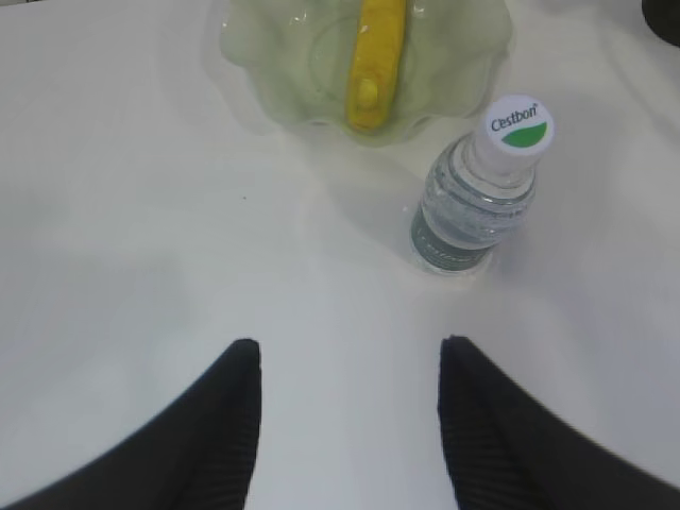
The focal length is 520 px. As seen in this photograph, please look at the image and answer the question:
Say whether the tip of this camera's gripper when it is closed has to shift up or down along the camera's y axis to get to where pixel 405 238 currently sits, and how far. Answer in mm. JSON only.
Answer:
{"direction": "up", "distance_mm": 35}

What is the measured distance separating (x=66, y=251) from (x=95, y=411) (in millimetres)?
122

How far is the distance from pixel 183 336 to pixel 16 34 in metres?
0.316

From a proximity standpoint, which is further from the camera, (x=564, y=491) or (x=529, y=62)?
(x=529, y=62)

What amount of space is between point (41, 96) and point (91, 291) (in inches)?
7.16

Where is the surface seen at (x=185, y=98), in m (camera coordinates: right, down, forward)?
(-0.130, -0.118, 0.441)

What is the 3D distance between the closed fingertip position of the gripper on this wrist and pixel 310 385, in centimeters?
25.4

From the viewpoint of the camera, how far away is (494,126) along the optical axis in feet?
0.756

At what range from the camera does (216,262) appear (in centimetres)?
39.5

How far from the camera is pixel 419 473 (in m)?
0.345

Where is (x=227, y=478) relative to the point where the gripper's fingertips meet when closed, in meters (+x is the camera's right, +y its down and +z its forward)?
(-0.022, 0.007, -0.028)

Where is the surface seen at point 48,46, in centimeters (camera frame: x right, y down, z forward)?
(-25.5, -16.8, 46.0)

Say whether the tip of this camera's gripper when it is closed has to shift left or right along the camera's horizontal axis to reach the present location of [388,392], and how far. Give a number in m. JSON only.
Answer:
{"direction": "right", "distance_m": 0.030}

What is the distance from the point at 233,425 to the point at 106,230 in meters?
0.352

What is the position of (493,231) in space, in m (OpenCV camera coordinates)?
(0.083, -0.004, 0.284)

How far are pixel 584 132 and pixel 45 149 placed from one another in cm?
43.6

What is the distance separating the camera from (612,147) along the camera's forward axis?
1.372 feet

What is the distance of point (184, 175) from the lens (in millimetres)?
418

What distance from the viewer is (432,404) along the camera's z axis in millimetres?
359

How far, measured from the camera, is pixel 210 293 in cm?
38.7

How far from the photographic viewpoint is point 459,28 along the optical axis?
0.427 metres

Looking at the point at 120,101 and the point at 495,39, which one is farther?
the point at 120,101

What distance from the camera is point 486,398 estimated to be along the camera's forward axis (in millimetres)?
89

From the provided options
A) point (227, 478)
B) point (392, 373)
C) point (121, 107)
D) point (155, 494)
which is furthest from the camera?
point (121, 107)

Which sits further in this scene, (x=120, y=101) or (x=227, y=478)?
(x=120, y=101)

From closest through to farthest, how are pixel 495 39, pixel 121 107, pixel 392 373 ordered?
pixel 392 373
pixel 495 39
pixel 121 107

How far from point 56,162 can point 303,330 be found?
0.244m
